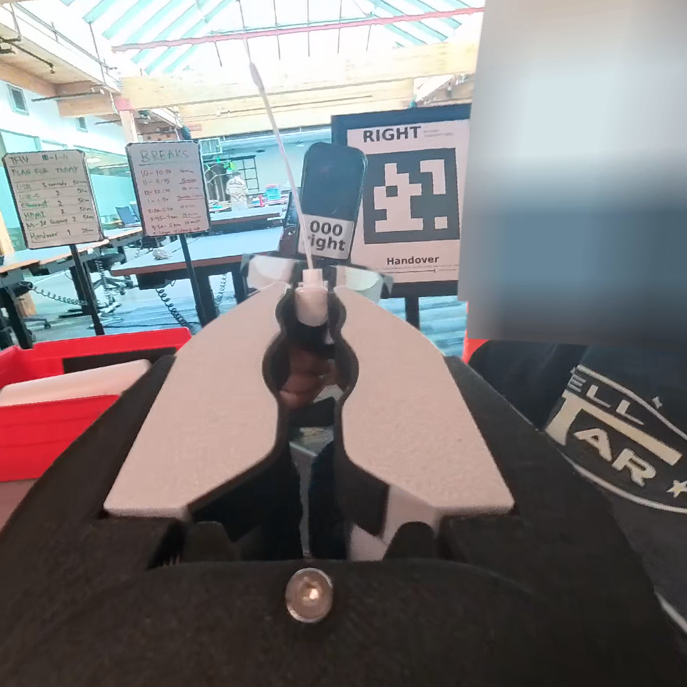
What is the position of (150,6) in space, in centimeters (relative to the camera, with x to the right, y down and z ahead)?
(-237.8, -413.8, 448.2)

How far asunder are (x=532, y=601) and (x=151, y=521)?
0.175 feet

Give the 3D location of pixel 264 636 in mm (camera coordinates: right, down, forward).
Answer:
(-9, 33, 48)

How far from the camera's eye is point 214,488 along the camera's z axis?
6.6 cm

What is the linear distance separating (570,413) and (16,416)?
521mm

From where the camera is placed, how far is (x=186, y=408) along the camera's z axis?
79mm

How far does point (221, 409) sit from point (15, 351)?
70.5cm

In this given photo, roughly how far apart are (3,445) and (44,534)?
0.499 metres

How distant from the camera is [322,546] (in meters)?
0.334

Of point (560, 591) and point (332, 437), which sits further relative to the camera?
point (332, 437)

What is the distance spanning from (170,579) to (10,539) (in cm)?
2.8

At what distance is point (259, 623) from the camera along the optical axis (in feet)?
0.159

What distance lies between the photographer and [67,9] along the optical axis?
4210mm

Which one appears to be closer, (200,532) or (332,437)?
(200,532)

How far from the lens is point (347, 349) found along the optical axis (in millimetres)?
99

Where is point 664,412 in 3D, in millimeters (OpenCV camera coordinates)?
(188, 40, 257)

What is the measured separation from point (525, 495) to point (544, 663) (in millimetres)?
25

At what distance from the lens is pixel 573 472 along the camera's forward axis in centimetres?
7.3

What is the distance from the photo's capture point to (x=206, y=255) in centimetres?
186.1

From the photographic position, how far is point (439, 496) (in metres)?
0.068
